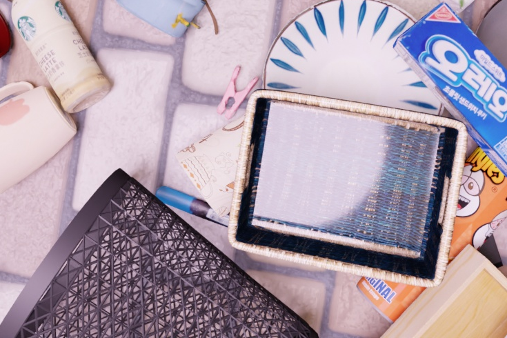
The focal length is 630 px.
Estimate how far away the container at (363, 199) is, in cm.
56.9
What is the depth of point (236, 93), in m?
0.67
